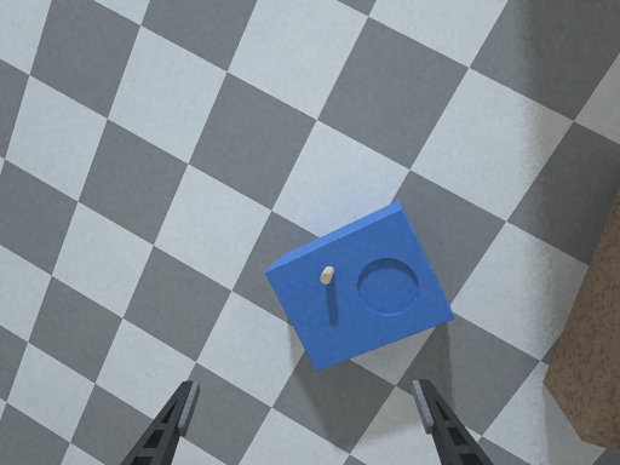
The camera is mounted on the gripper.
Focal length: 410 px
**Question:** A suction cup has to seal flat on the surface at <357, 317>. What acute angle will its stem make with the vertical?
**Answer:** 0 deg

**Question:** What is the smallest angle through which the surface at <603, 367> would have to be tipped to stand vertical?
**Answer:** 0 deg

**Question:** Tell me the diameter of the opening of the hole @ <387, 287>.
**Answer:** 3 cm

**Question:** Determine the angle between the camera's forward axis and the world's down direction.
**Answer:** 16 deg

